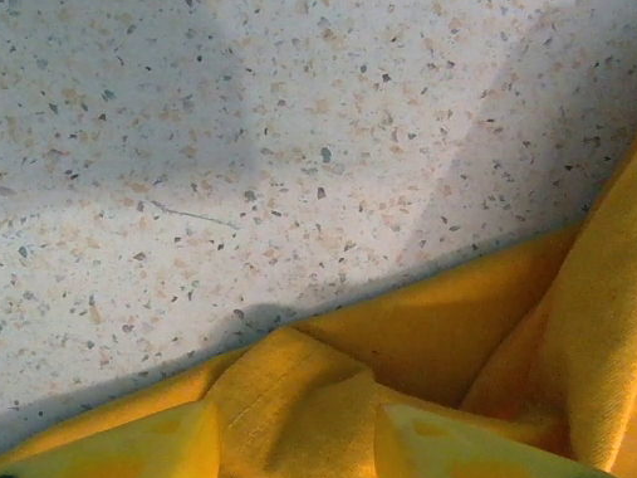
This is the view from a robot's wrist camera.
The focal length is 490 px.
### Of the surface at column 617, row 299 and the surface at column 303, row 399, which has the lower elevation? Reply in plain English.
It's the surface at column 303, row 399.

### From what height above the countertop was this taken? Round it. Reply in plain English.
It's 0.15 m up.

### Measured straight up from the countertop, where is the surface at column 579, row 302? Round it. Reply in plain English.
It's 0.03 m up.

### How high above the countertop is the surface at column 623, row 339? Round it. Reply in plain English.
Its height is 0.04 m.

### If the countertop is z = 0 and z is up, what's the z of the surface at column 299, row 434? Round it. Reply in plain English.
It's 0.02 m up.

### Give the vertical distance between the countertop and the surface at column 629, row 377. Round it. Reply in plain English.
Its height is 0.04 m.

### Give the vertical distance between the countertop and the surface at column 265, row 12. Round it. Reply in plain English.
Its height is 0.00 m.

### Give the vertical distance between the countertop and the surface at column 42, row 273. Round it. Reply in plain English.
It's 0.00 m up.

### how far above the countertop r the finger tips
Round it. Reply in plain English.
The tips are 0.07 m up.

